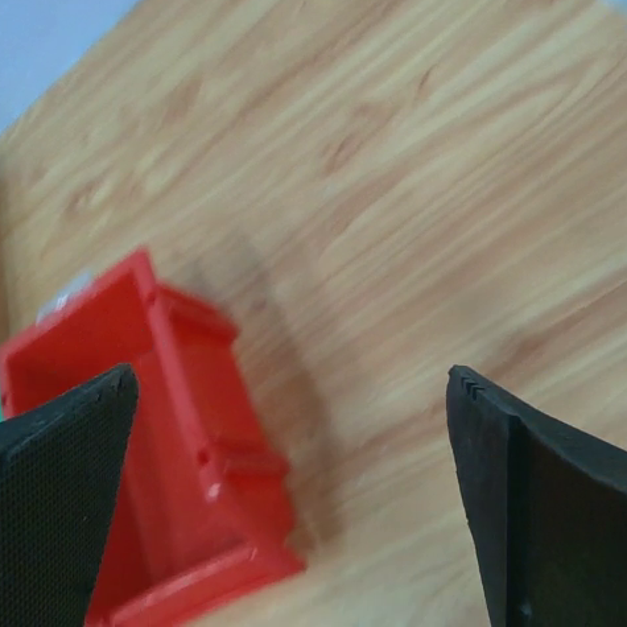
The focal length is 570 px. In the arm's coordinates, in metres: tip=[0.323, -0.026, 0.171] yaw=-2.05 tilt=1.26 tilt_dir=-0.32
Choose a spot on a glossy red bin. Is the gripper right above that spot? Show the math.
Glossy red bin: pixel (202, 524)
Going straight down, the gripper lands at: (444, 445)
Gap right in the picture ≈ -0.143 m
Gap up in the picture ≈ -0.037 m
Picture right, in the arm's axes = (cos(yaw), sin(yaw)) = (cos(-2.05), sin(-2.05)) = (-0.461, -0.887)
Picture up, in the arm's axes = (-sin(yaw), cos(yaw)) = (0.887, -0.461)
Move = gap right * picture right + gap up * picture up = -0.143 * (-0.461, -0.887) + (-0.037) * (0.887, -0.461) = (0.033, 0.144) m
Target = tip + move = (0.323, -0.026) + (0.033, 0.144) = (0.356, 0.118) m
Distance to move = sqrt(0.033^2 + 0.144^2) = 0.148 m
Lined up (within 0.02 m)? 0.148 >= 0.02, so no
